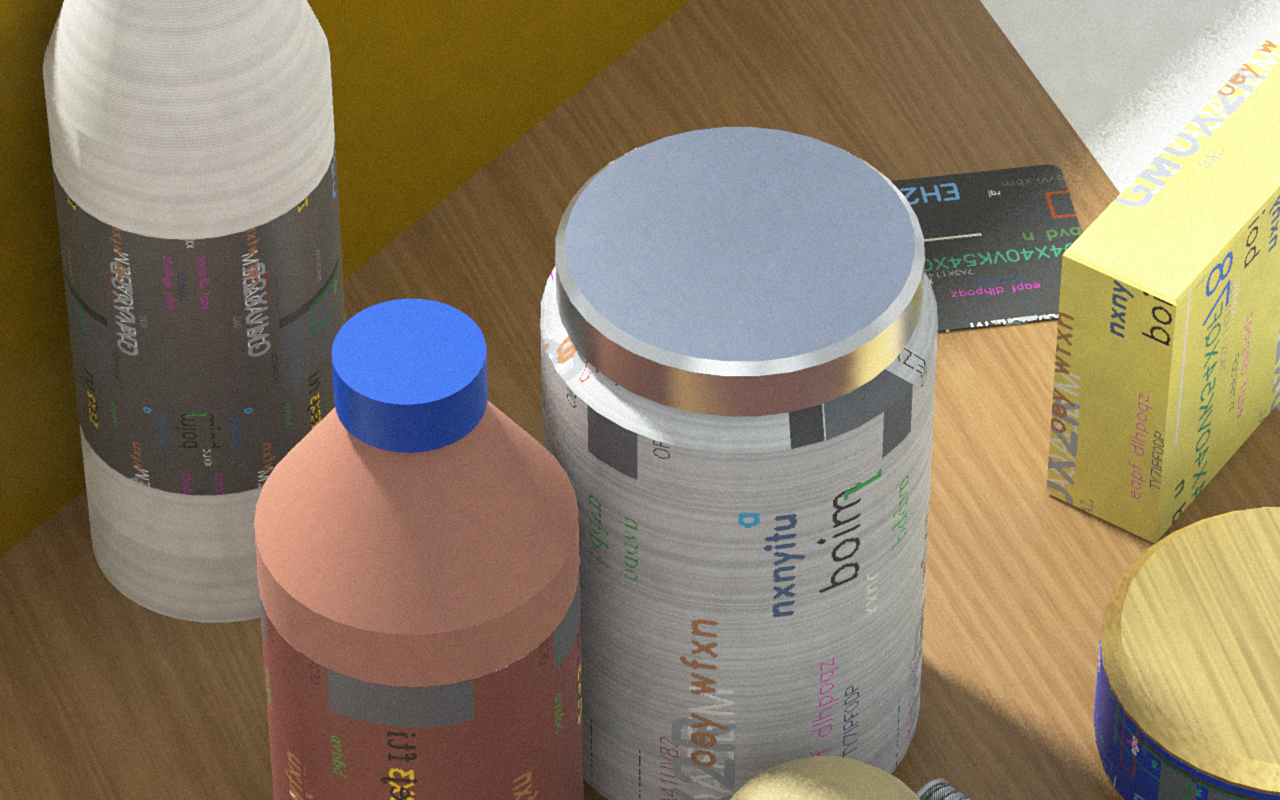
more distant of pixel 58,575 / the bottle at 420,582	pixel 58,575
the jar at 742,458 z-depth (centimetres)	107
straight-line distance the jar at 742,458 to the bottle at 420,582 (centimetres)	7
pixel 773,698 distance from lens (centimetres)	112
